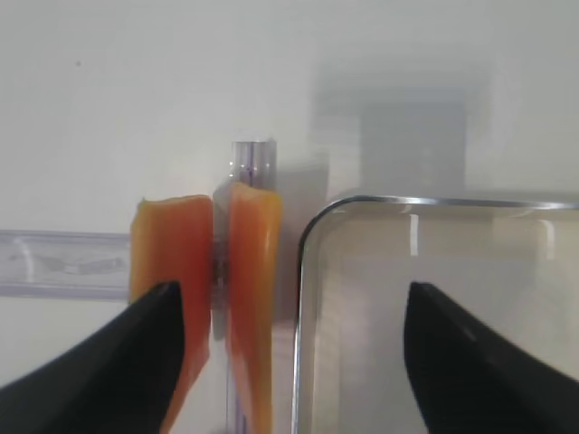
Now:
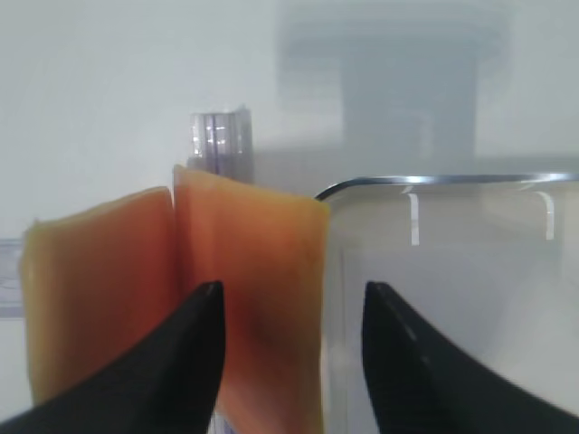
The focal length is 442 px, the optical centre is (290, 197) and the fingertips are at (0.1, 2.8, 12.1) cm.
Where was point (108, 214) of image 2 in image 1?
[178, 205]
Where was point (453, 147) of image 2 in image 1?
[448, 178]
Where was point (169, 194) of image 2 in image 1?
[211, 202]
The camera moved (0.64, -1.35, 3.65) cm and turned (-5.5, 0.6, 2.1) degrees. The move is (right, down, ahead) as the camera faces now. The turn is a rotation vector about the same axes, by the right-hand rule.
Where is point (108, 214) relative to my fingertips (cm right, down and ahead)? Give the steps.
Same point in image 1: (178, 205)
Lens distortion: small
Corrected for the turn = (178, 205) rotated by (5.5, -0.6, -2.1) degrees = (172, 167)
Disparity in x = 172 - 108 = 64 px
Pixels from centre = 172 - 290 = -118 px
Depth = (focal length * move right - pixels from centre * move ahead) / disparity = (442 * 0.64 - (-118) * 3.65) / 64 = (282.88 - (-430.7)) / 64 = 713.58 / 64 = 11.1 cm
Right of the camera = (x - centre x) * depth / focal length = (108 - 290) * 11.1 / 442 = -4.6 cm
Down from the camera = (y - centre y) * depth / focal length = (214 - 197) * 11.1 / 442 = 0.4 cm
From the fingertips = (right, down, depth) - fingertips = (-4.6, 0.4, 11.1) - (0.1, 2.8, 12.1) = (-4.7, -2.4, -1.0) cm
Would closing now pinch that exact spot? no
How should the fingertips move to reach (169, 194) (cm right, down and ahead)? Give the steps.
Same point in image 1: (211, 202)
Lens distortion: small
Corrected for the turn = (211, 202) rotated by (5.5, -0.6, -2.1) degrees = (205, 162)
Disparity in x = 205 - 169 = 36 px
Pixels from centre = 205 - 290 = -85 px
Depth = (focal length * move right - pixels from centre * move ahead) / disparity = (442 * 0.64 - (-85) * 3.65) / 36 = (282.88 - (-310.25)) / 36 = 593.13 / 36 = 16.5 cm
Right of the camera = (x - centre x) * depth / focal length = (169 - 290) * 16.5 / 442 = -4.5 cm
Down from the camera = (y - centre y) * depth / focal length = (194 - 197) * 16.5 / 442 = -0.1 cm
From the fingertips = (right, down, depth) - fingertips = (-4.5, -0.1, 16.5) - (0.1, 2.8, 12.1) = (-4.6, -2.9, 4.4) cm
Would closing now pinch that exact spot? no
